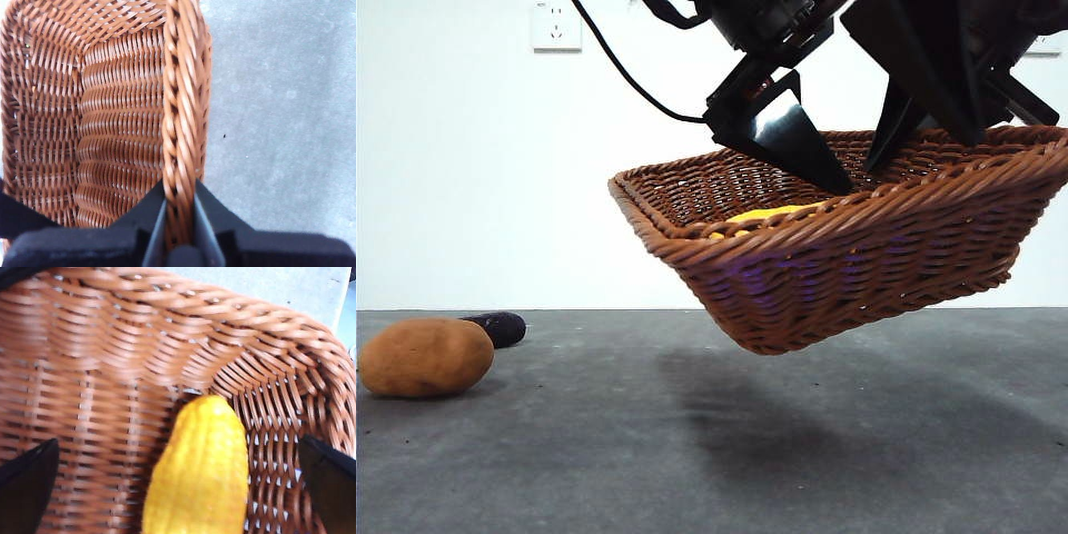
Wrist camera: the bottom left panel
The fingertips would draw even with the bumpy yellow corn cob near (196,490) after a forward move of 0.7 inches.
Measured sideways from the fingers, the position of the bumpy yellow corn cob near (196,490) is 0.3 inches to the right.
